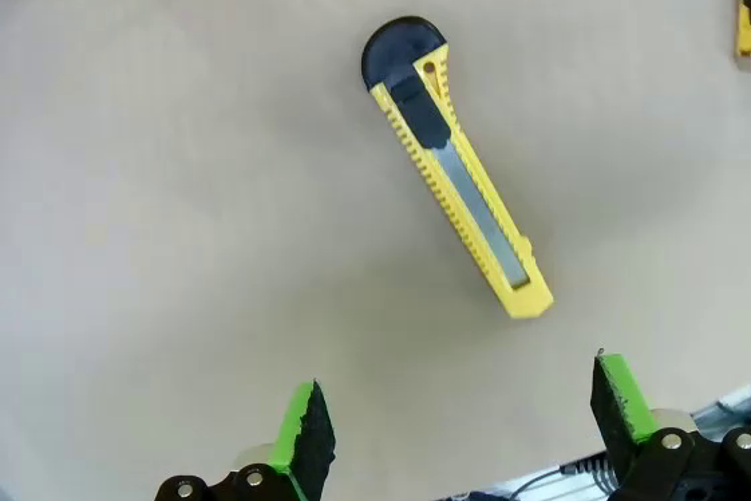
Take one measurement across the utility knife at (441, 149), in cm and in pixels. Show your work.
Real span: about 14.3 cm
Opposite edges: (388, 21), (511, 317)
Apparent span = sqrt((511 - 388)^2 + (317 - 21)^2) = 321 px
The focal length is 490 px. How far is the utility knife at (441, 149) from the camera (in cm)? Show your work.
Depth = focal length * real span / apparent span = 490 * 14.3 / 321 = 21.8 cm
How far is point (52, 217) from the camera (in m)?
0.217
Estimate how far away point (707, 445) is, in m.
0.088
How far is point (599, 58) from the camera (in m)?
0.196
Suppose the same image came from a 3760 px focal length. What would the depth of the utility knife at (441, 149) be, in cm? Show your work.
Depth = focal length * real span / apparent span = 3760 * 14.3 / 321 = 167.5 cm
